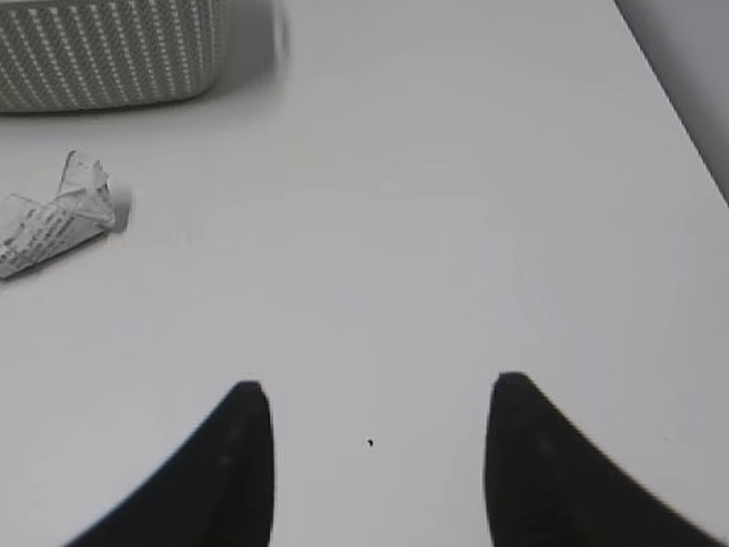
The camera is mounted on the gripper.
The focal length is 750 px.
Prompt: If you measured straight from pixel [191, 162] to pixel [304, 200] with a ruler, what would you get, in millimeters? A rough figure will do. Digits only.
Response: 80

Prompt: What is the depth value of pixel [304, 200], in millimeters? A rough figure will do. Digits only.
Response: 451

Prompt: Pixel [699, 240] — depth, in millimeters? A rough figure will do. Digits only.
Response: 424

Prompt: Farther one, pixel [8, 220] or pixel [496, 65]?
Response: pixel [496, 65]

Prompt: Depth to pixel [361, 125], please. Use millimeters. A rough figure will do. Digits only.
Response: 491

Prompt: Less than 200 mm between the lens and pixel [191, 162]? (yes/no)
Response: No.

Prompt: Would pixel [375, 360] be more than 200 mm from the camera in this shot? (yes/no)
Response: Yes.

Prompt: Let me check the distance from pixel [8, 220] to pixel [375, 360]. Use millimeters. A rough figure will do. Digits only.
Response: 223

